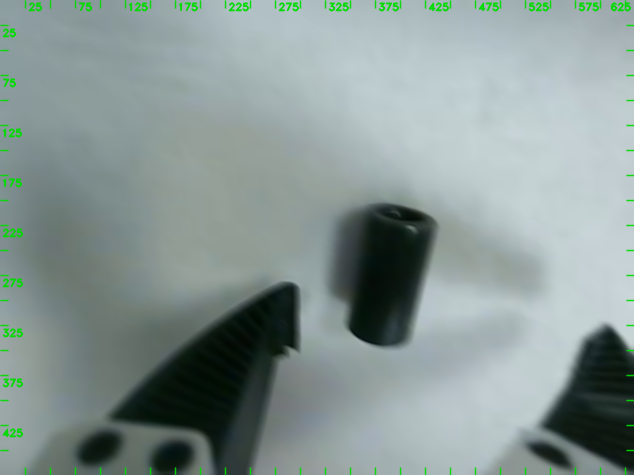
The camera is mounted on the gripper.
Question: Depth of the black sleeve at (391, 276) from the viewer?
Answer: 10.6 centimetres

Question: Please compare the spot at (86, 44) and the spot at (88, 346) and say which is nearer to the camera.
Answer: the spot at (86, 44)

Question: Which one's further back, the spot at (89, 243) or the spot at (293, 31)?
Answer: the spot at (89, 243)

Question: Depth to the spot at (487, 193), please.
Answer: 11.5 centimetres

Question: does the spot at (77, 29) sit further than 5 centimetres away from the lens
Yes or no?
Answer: yes

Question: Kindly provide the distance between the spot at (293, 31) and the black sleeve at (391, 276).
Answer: 6.2 centimetres

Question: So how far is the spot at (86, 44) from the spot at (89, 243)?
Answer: 5.2 centimetres

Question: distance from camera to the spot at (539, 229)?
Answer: 11.7 centimetres

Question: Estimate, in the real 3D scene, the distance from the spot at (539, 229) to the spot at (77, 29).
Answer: 12.5 centimetres

